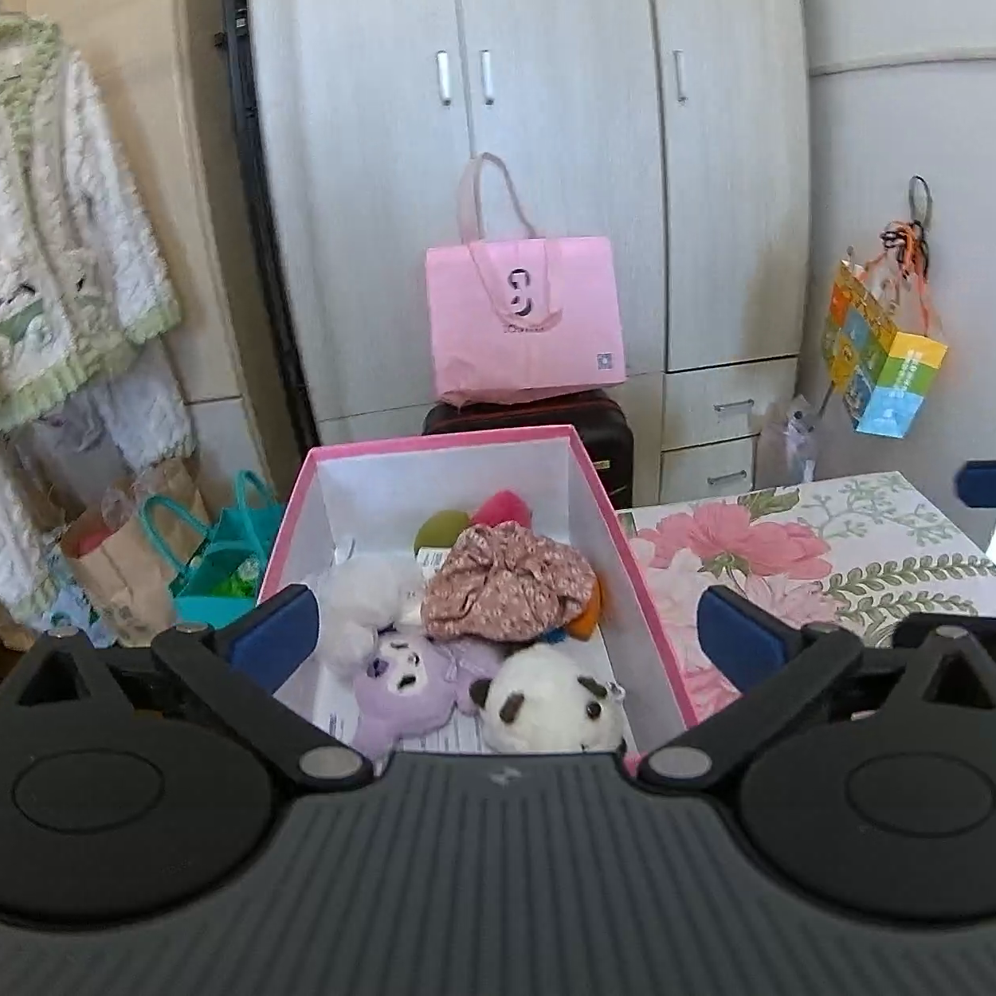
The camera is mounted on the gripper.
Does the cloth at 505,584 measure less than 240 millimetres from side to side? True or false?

true

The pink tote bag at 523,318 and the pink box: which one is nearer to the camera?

the pink box

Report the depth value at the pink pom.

approx. 461 millimetres

